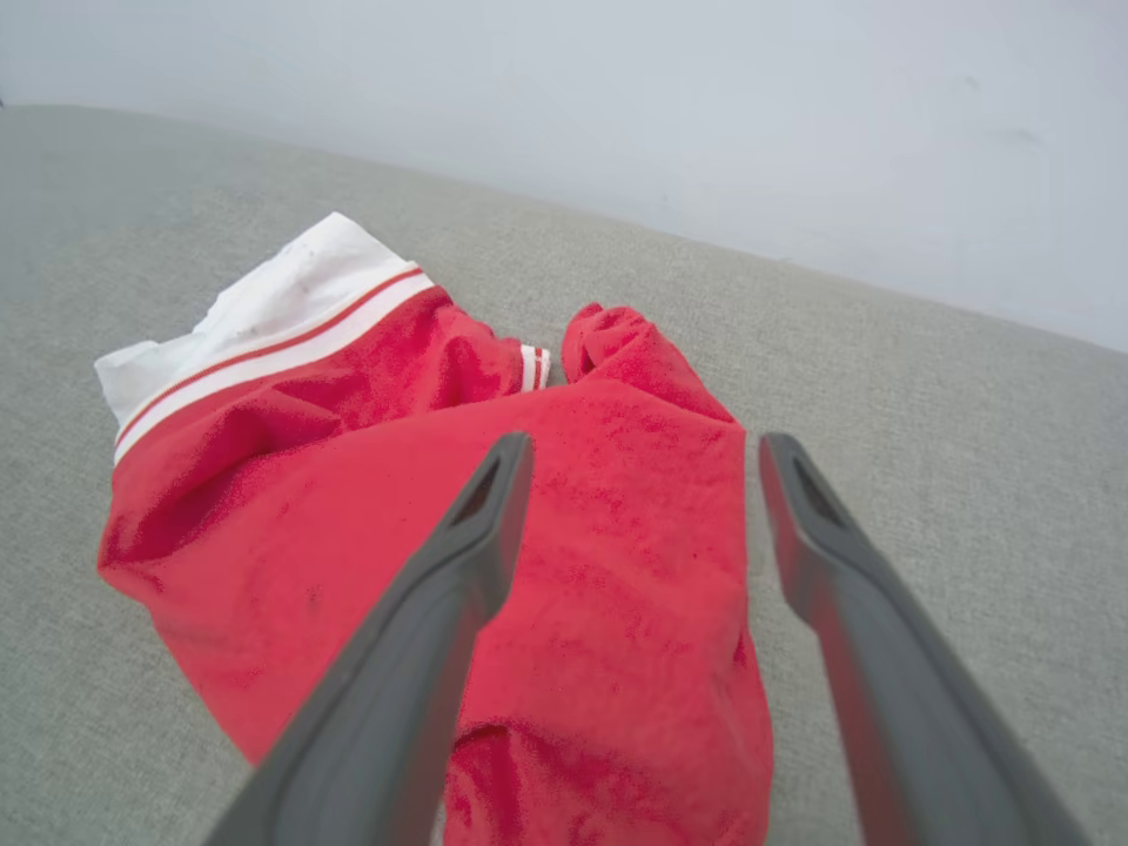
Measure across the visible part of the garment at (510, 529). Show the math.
Actual size ≈ 21.4 cm
Endpoints: (106, 529), (744, 529)
Apparent size = 744 − 106 = 638 px
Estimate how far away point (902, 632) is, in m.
0.069
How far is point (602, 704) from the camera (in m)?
0.136
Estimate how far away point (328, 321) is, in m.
0.261
